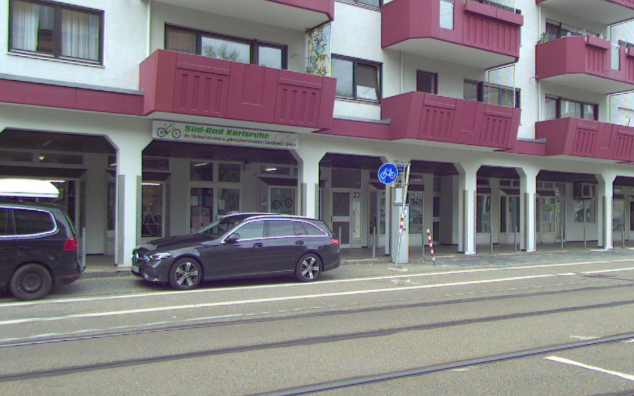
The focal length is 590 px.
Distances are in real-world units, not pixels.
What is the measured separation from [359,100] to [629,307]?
1027 centimetres

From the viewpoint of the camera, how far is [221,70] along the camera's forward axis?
13542 millimetres

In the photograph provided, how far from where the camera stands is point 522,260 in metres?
17.1

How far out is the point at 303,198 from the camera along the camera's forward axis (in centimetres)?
1634

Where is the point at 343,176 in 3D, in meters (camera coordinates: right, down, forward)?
(1.00, -0.81, 22.61)

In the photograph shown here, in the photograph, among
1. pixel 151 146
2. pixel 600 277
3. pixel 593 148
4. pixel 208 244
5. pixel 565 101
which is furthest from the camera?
pixel 565 101

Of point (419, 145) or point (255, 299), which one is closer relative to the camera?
point (255, 299)

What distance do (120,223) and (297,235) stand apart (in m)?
4.20

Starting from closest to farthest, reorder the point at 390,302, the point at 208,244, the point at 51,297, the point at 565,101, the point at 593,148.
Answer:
the point at 390,302, the point at 51,297, the point at 208,244, the point at 593,148, the point at 565,101

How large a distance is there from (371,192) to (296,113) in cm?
835

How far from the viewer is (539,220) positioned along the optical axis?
28.0m

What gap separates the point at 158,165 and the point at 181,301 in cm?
964

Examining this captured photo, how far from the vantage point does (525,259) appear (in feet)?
58.3

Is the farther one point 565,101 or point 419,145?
point 565,101

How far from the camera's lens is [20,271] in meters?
10.3

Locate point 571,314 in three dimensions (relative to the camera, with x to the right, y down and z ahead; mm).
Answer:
(3544, 1569, 8127)

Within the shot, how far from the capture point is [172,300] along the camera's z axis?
9.59 meters

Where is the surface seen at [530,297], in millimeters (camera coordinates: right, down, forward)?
(3618, 1620, 9897)

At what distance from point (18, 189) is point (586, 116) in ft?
61.4

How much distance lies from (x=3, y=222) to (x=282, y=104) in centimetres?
688

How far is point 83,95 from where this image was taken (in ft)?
41.9

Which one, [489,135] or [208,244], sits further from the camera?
[489,135]

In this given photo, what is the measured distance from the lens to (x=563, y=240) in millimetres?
25137
